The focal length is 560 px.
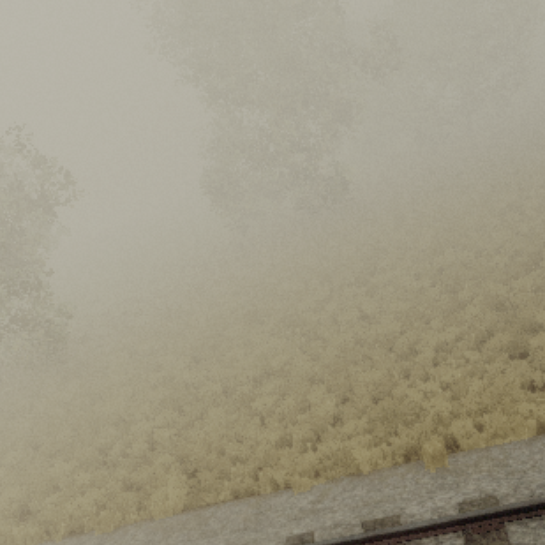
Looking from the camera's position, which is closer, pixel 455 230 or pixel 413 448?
pixel 413 448

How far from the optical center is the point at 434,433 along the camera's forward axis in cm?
1020

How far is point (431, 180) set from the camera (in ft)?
109

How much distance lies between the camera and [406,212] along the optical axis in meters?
27.5

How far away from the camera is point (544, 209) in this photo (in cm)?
2084

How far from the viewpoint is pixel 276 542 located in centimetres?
787

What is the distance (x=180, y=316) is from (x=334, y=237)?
9004 mm

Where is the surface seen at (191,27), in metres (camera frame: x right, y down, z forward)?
(-3.47, -10.64, 27.81)

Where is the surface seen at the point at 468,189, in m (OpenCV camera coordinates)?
(9.69, -3.91, 28.06)

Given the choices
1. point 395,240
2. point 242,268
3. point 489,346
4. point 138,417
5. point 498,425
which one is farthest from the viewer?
point 242,268

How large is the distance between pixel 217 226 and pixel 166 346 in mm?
22659

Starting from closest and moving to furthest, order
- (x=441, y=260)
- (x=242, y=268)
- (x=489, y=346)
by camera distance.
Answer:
(x=489, y=346) → (x=441, y=260) → (x=242, y=268)

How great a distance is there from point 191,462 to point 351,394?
3.82m

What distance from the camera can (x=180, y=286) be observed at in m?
27.0

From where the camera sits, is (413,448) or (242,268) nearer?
(413,448)

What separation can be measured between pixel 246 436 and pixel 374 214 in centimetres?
2019

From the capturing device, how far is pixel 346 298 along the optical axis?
19.7m

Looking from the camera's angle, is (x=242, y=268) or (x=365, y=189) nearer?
(x=242, y=268)

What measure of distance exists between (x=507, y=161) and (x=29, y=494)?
29.5 m

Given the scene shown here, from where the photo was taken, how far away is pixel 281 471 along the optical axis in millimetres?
10017

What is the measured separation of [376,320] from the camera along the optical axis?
16.1 meters

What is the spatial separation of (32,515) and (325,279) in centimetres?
1306

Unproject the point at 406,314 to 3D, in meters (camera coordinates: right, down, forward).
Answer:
(3.67, 1.20, 15.11)
